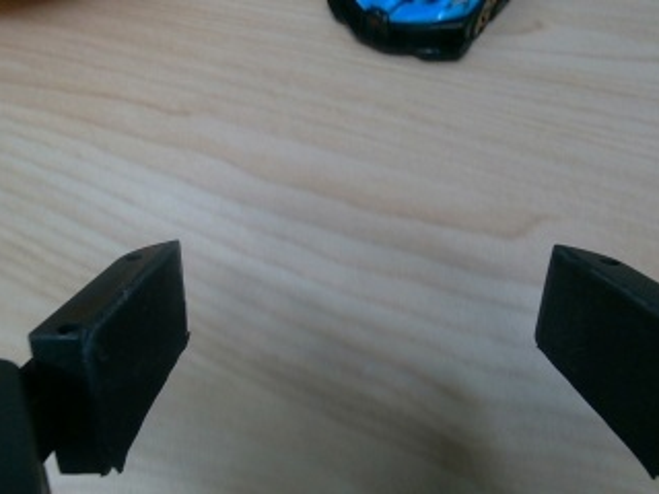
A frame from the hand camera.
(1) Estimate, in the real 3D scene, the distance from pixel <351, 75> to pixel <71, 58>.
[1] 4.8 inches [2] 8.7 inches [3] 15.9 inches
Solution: [1] 4.8 inches
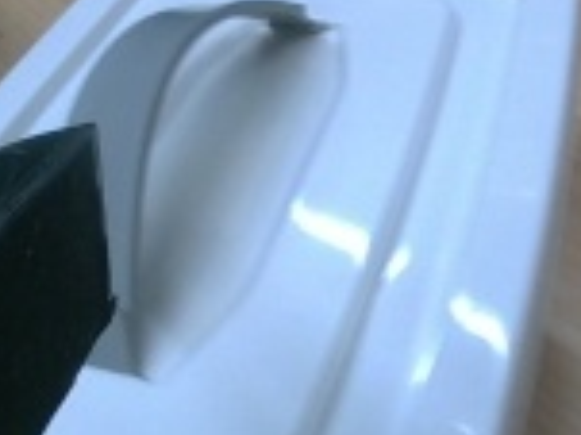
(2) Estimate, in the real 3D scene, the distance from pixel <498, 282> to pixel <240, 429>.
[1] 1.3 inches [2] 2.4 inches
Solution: [2] 2.4 inches
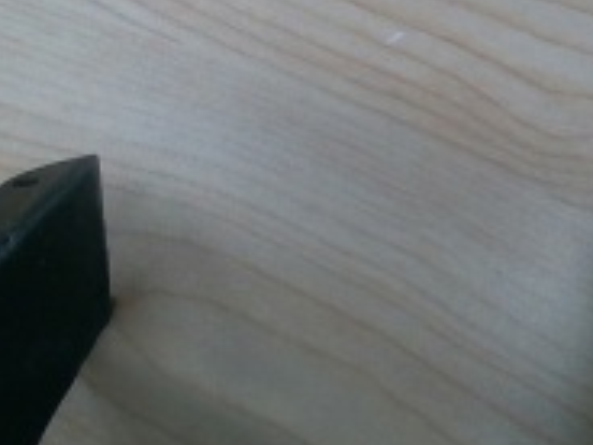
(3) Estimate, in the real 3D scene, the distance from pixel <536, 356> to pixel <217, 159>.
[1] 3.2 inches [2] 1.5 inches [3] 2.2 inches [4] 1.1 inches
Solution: [3] 2.2 inches
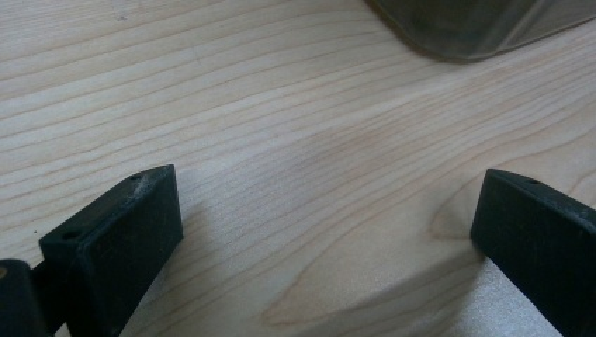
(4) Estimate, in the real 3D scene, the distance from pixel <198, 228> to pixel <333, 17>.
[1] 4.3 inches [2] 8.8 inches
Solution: [1] 4.3 inches
